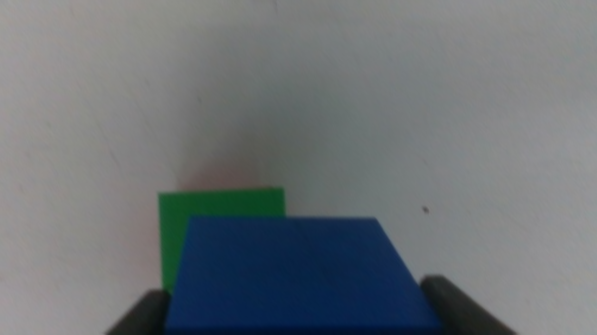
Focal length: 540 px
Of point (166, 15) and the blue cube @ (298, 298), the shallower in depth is the blue cube @ (298, 298).
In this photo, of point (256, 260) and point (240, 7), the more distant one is point (240, 7).
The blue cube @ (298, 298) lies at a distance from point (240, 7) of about 9.1 inches.
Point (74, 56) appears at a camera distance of 11.7 inches.
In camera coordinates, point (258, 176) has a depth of 12.2 inches.
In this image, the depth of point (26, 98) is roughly 11.5 inches.
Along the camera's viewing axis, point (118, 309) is 11.6 inches out.
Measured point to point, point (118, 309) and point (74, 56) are 5.6 inches apart.
